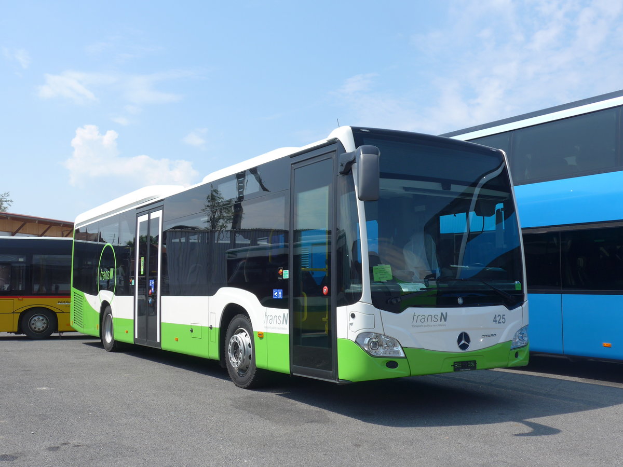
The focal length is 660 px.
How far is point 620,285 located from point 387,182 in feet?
15.2

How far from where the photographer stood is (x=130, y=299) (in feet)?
41.5

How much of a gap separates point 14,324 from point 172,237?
951cm

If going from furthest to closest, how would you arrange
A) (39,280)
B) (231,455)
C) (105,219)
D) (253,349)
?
(39,280) > (105,219) > (253,349) > (231,455)

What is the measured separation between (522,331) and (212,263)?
446 cm

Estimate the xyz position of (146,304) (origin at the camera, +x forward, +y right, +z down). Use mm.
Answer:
(11875, -2989, 1291)

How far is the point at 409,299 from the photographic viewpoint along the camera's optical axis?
671cm

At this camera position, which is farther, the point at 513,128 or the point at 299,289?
the point at 513,128

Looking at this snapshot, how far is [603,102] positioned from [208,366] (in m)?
7.85

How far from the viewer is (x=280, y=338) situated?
7.80 meters

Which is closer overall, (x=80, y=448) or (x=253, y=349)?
(x=80, y=448)

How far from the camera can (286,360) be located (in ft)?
25.1

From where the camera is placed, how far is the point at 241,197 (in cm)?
923

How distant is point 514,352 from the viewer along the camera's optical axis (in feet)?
24.4

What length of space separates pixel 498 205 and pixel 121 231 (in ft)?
27.5

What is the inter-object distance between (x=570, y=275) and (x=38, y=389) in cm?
790

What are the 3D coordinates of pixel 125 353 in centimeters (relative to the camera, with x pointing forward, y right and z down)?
(1385, -393, 253)

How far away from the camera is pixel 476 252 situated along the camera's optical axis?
7344 mm

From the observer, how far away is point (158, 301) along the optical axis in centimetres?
1132

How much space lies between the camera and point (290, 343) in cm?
759

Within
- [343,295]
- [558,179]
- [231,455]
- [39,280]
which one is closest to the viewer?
[231,455]

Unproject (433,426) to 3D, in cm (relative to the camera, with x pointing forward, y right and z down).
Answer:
(645, 120, 190)

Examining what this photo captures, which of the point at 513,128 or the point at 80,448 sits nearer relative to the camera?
the point at 80,448
